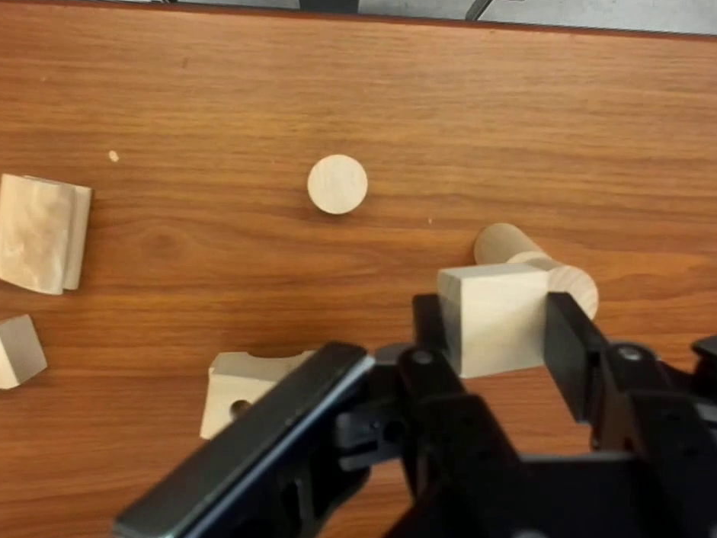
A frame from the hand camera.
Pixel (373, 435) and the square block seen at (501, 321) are 6.5cm apart.
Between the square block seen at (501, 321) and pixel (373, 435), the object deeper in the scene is the square block seen at (501, 321).
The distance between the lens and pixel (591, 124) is 30.4cm.
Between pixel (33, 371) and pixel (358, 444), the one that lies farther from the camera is pixel (33, 371).
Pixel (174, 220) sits 30.4cm from the camera.
